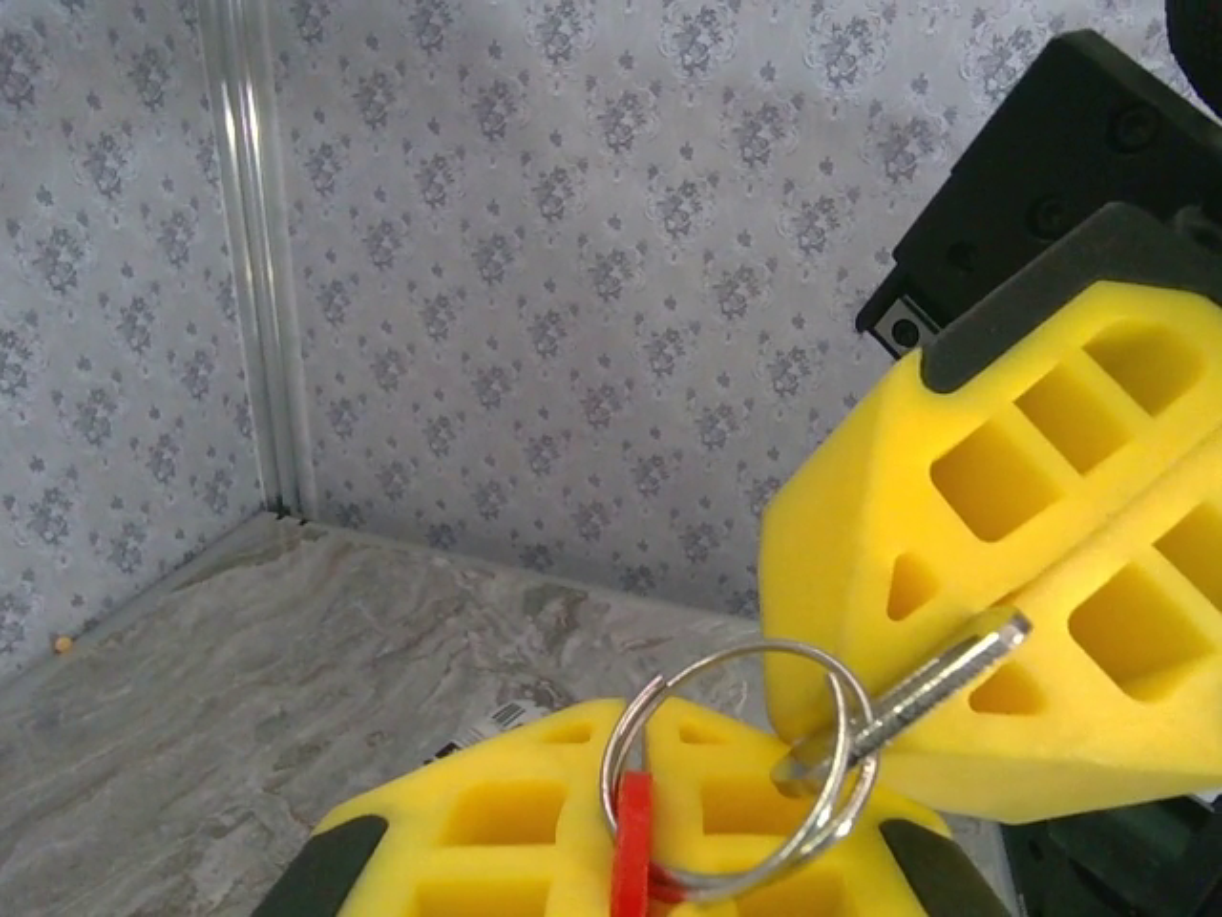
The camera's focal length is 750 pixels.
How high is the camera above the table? 432mm
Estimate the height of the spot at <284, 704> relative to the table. 0mm
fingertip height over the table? 361mm
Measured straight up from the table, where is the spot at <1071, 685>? 388mm
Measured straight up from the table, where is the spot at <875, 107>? 447mm
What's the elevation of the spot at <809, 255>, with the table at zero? 328mm
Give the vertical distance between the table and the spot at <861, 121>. 436mm
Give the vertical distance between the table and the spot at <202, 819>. 0mm
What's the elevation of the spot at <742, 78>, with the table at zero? 459mm
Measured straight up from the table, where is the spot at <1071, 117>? 436mm
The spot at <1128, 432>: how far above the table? 406mm
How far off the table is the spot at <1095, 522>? 399mm
